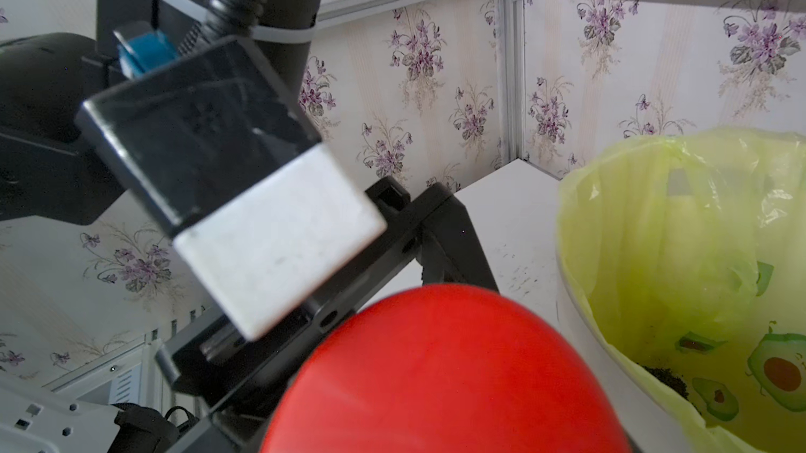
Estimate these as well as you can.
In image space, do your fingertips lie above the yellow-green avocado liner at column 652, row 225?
no
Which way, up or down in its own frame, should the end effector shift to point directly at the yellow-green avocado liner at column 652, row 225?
down
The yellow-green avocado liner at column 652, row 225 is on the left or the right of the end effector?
right
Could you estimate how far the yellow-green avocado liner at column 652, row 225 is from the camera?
~33.4cm
